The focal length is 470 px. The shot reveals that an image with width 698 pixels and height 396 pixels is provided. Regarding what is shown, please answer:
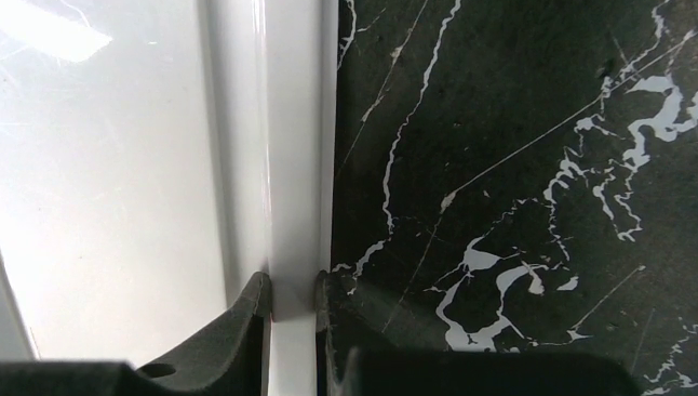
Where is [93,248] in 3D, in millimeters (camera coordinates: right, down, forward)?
(-78, 15, 137)

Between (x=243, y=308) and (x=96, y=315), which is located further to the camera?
(x=96, y=315)

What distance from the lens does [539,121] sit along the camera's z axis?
119mm

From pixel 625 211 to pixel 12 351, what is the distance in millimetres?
191

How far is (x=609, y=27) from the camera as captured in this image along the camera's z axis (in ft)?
0.349

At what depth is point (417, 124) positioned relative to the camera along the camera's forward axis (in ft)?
0.430

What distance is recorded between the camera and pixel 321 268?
0.512 ft

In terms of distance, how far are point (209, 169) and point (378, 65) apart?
56 mm

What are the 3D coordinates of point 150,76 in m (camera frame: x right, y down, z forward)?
(-0.053, -0.032, 0.123)

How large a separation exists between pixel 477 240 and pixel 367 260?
0.036m

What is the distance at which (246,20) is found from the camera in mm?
122

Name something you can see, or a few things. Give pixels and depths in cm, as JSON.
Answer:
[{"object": "lid", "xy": [78, 157], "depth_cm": 12.7}]

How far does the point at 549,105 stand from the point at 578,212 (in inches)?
1.11

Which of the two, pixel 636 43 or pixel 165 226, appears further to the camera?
pixel 165 226

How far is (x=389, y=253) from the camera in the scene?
0.149 m

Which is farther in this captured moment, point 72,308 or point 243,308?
point 72,308

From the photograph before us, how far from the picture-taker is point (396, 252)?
14.8cm

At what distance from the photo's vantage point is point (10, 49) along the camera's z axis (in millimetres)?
117
